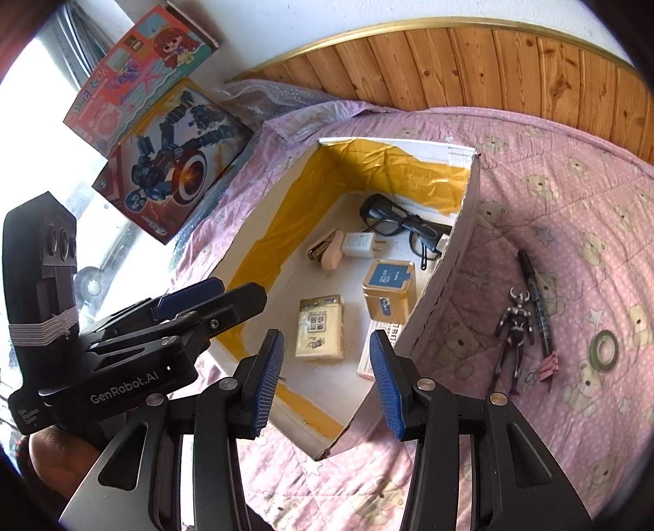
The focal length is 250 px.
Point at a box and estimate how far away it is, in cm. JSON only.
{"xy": [162, 168], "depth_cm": 57.5}
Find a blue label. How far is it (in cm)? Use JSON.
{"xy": [387, 275], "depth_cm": 25.2}
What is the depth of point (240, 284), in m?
0.315
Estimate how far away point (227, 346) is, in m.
0.290
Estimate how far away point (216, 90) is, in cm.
57.1
